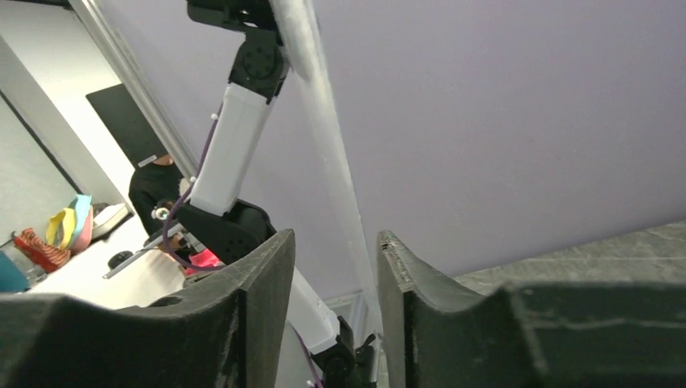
<question>camera to the spot at <281, 75> longer than camera to the spot at <222, 64>? Reply YES or NO.</question>
<answer>NO.</answer>
<question>Which is farther out, the spot at <84, 52> or the spot at <123, 340>? Answer in a sentence.</question>
<answer>The spot at <84, 52> is more distant.</answer>
<question>camera to the spot at <443, 232> distance pls
Tell me briefly.</question>
<answer>Looks like 80.6 cm.</answer>
<question>Taking 540 cm as the threshold, is the spot at <53, 28> beyond it from the camera? Reply YES or NO.</question>
<answer>NO.</answer>
